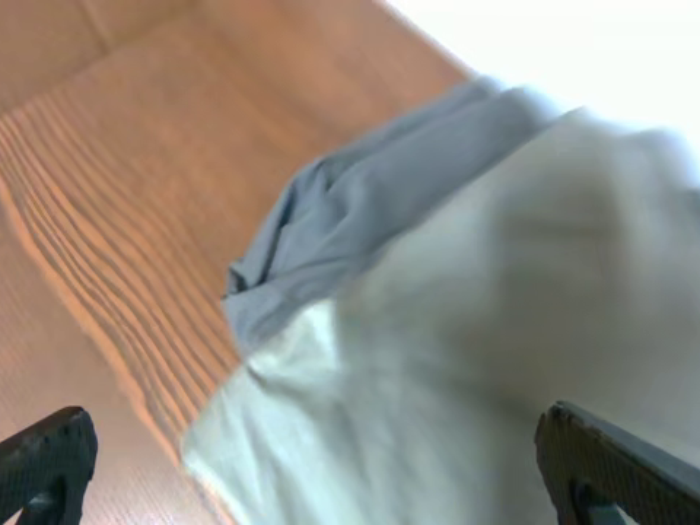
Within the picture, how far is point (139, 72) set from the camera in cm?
36.4

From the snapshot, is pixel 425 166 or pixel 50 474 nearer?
pixel 50 474

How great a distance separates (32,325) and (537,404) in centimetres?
30.1

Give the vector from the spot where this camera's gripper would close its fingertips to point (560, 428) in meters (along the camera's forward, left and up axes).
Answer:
(-0.004, -0.047, 0.003)

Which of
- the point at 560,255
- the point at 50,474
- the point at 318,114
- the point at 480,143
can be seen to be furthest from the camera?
the point at 318,114

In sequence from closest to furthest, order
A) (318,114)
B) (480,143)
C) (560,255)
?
1. (560,255)
2. (480,143)
3. (318,114)

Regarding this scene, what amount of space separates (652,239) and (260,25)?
1.065 ft

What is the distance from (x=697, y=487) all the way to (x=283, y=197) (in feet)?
0.862

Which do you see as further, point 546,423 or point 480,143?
point 480,143

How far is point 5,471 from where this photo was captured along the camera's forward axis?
6.5 cm

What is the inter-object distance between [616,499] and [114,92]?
1.302ft

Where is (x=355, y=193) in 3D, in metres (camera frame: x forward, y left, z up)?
(0.304, -0.003, 0.044)

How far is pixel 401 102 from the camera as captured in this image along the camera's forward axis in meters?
0.369

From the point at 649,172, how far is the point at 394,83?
0.187 m

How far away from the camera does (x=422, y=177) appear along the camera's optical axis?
1.039ft

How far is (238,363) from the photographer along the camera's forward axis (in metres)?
0.291

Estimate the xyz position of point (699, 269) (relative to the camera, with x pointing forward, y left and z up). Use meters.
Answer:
(0.268, -0.188, -0.004)

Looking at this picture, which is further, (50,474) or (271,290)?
(271,290)

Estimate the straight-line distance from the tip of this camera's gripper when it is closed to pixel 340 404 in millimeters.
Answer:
144

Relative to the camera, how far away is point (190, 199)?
32.8cm

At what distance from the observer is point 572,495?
8.7 centimetres

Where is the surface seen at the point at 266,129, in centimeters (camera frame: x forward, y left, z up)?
(35.3, 6.3, 10.0)

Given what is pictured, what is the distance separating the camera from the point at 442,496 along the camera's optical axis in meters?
0.221

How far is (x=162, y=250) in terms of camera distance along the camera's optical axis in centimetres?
31.3

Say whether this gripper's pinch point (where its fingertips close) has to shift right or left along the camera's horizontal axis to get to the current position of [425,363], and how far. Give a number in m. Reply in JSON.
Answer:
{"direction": "right", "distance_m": 0.044}

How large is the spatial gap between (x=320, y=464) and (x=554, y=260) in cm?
16.1

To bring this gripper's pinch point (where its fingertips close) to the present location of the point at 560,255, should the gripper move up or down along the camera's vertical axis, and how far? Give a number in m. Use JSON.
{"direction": "up", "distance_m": 0.037}
